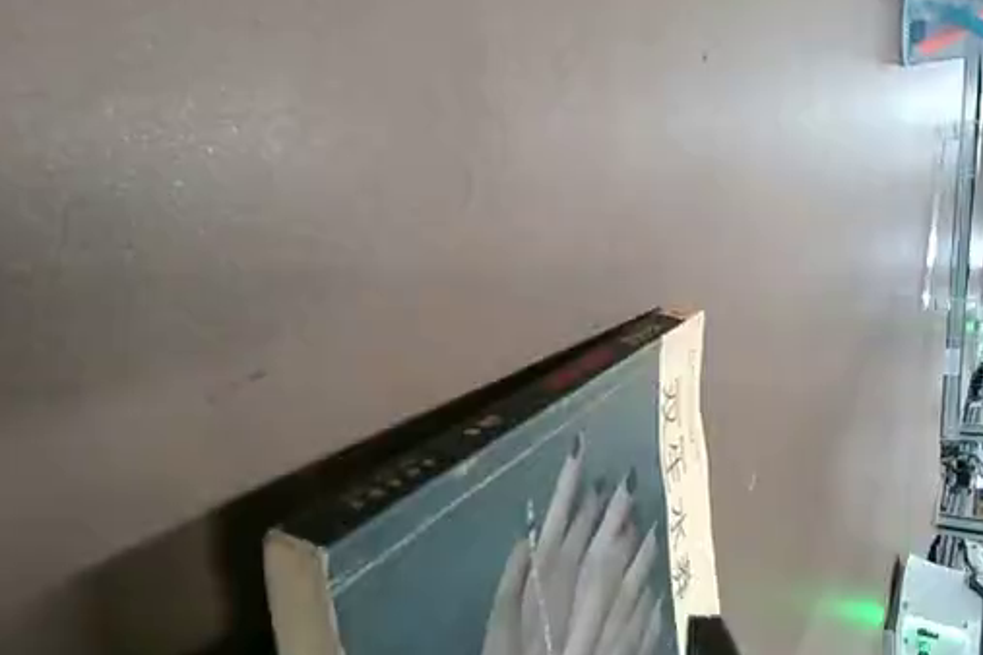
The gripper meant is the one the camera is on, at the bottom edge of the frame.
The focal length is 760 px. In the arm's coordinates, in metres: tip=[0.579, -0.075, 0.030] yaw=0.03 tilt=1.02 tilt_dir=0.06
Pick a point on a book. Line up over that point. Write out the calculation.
Book: pixel (485, 599)
Where the gripper would land: (491, 632)
Gap right in the image ≈ -0.002 m
Gap up in the image ≈ 0.007 m
Image right, in the arm's axes = (cos(yaw), sin(yaw)) = (cos(0.03), sin(0.03)) = (1.000, 0.030)
Image up, in the arm's axes = (-sin(yaw), cos(yaw)) = (-0.030, 1.000)
Move = gap right * image right + gap up * image up = -0.002 * (1.000, 0.030) + 0.007 * (-0.030, 1.000) = (-0.002, 0.007) m
New position = tip + move = (0.579, -0.075) + (-0.002, 0.007) = (0.577, -0.068) m
Distance to move = sqrt((-0.002)^2 + 0.007^2) = 0.007 m
Lined up to begin with (within 0.02 m)? 0.007 < 0.02, so yes
